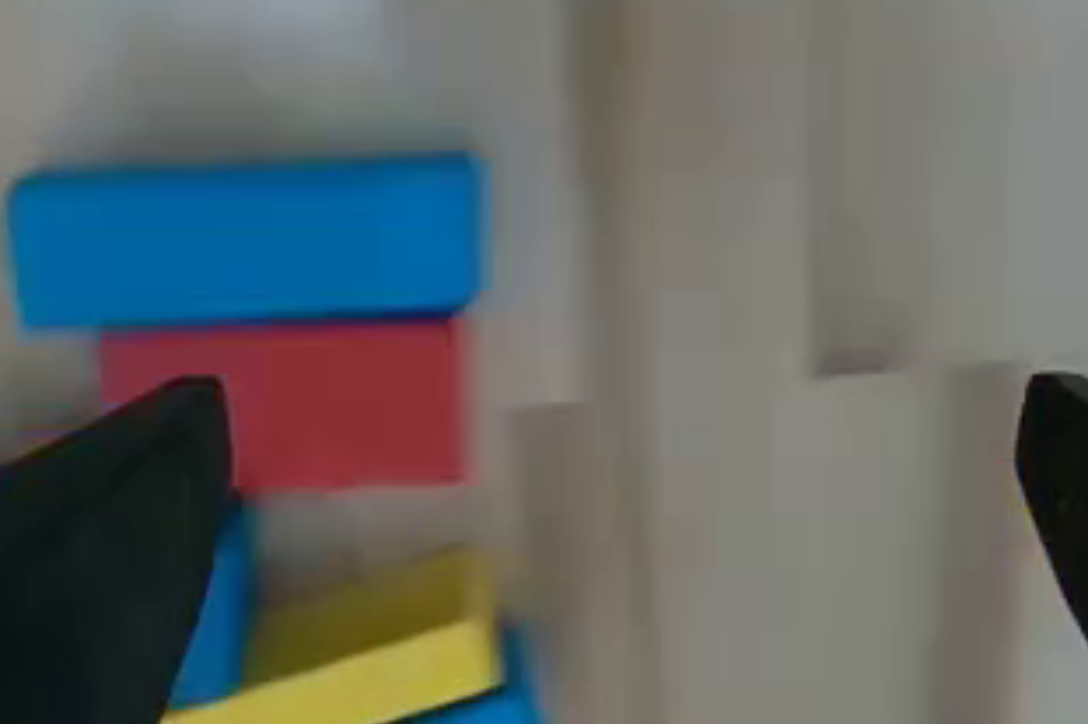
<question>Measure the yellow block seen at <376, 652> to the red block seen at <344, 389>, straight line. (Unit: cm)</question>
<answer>roughly 4.5 cm</answer>
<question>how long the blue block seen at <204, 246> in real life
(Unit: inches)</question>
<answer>It comes to about 2.8 in.</answer>
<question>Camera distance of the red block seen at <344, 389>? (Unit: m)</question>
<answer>Depth: 0.185 m.</answer>
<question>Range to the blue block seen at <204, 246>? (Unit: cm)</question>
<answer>The blue block seen at <204, 246> sits about 17.5 cm away.</answer>
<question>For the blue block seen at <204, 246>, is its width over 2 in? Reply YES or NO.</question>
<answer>NO</answer>
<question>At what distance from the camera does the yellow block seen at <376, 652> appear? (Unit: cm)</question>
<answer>The camera is 19.0 cm from the yellow block seen at <376, 652>.</answer>
